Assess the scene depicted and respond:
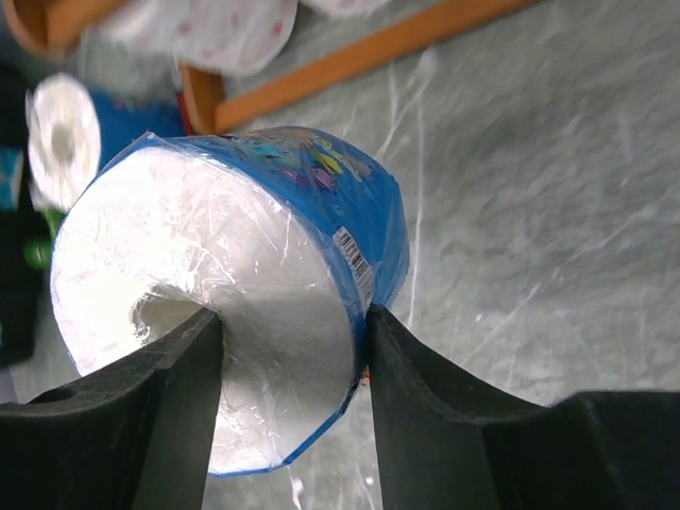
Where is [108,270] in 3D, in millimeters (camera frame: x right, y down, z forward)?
(-71, 5, 136)

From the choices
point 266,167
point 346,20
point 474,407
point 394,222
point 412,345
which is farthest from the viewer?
point 346,20

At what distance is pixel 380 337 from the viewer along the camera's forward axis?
0.370 ft

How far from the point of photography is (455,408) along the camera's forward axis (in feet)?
0.222

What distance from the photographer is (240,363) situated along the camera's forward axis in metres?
0.134

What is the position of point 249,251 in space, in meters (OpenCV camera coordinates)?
(-0.025, -0.001, 0.122)

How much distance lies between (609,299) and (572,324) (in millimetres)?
27

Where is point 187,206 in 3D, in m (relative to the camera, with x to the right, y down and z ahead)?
(-0.042, -0.013, 0.123)

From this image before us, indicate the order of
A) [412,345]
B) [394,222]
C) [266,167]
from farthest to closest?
[394,222], [266,167], [412,345]

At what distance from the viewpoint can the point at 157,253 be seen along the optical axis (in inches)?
5.11

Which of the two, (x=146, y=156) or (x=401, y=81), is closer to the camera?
(x=146, y=156)

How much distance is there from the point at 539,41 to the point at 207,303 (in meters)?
0.268

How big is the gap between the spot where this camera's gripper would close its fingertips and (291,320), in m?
0.023

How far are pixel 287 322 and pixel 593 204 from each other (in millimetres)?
237

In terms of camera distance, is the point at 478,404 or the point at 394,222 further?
the point at 394,222

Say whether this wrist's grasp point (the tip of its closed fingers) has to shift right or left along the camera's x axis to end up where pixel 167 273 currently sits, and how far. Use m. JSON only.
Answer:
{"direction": "left", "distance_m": 0.036}

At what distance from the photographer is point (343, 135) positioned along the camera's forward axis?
0.361 m

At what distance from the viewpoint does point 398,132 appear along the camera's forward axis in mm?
339

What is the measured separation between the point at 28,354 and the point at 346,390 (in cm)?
68.0

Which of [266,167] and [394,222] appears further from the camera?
[394,222]

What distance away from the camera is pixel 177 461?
9.1cm

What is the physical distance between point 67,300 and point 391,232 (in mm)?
116

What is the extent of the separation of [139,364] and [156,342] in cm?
1.4

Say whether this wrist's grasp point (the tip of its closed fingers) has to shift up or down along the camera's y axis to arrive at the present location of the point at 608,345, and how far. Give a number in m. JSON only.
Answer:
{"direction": "down", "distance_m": 0.038}

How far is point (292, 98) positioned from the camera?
35.2cm

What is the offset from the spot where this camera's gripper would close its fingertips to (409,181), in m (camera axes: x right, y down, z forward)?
(0.064, -0.072, 0.191)

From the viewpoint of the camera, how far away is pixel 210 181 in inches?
4.70
